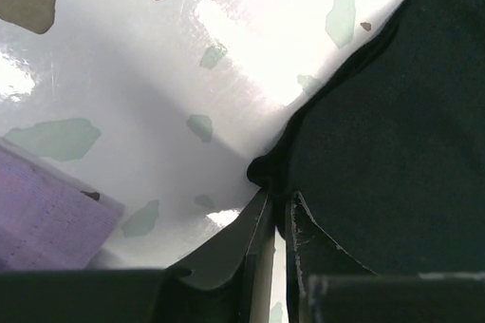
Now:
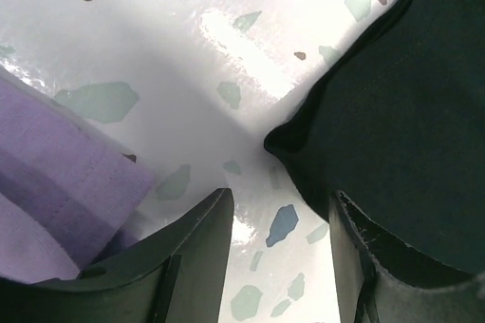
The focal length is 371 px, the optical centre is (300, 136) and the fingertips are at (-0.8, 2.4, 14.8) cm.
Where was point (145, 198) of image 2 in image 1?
[109, 237]
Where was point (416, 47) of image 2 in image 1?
[400, 79]
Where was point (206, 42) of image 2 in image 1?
[174, 74]
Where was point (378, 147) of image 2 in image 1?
[360, 178]
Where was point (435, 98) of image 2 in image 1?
[420, 127]
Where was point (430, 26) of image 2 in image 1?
[416, 54]
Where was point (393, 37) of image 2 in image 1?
[377, 66]
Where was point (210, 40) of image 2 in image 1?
[178, 72]
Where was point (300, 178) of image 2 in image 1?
[278, 211]
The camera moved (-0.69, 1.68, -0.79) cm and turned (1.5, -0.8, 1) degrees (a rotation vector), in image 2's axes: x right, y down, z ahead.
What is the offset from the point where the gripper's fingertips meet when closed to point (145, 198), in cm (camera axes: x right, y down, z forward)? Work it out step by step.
Same point in image 1: (109, 237)
Lens distortion: small
With the camera's turn undone = (109, 237) rotated by (-1.5, 0.8, -1) degrees = (116, 250)
Parallax in y = 250 - 198 = 52 px
Pixels from centre = 250 - 136 = 114 px
Depth = (focal length * move down - pixels from centre * move ahead) / parallax = (371 * 1.68 - 114 * (-0.79)) / 52 = (623.28 - (-90.06)) / 52 = 713.34 / 52 = 13.7 cm
Right of the camera = (x - centre x) * depth / focal length = (145 - 300) * 13.7 / 371 = -5.7 cm
Down from the camera = (y - centre y) * depth / focal length = (198 - 136) * 13.7 / 371 = 2.3 cm
Offset = (right, down, depth) - fingertips = (-5.7, 2.3, 13.7) - (-0.8, 2.4, 14.8) = (-4.9, -0.1, -1.1) cm
If I closed now, would that point be between the fingertips? maybe
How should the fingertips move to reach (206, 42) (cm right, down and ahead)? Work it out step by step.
Same point in image 1: (174, 74)
Lens distortion: small
With the camera's turn undone = (174, 74) rotated by (-1.5, 0.8, -1) degrees = (179, 86)
Parallax in y = 86 - 42 = 44 px
Pixels from centre = 86 - 136 = -50 px
Depth = (focal length * move down - pixels from centre * move ahead) / parallax = (371 * 1.68 - (-50) * (-0.79)) / 44 = (623.28 - 39.5) / 44 = 583.78 / 44 = 13.3 cm
Right of the camera = (x - centre x) * depth / focal length = (206 - 300) * 13.3 / 371 = -3.4 cm
Down from the camera = (y - centre y) * depth / focal length = (42 - 136) * 13.3 / 371 = -3.4 cm
Offset = (right, down, depth) - fingertips = (-3.4, -3.4, 13.3) - (-0.8, 2.4, 14.8) = (-2.6, -5.8, -1.5) cm
If I closed now, would that point be between the fingertips? no
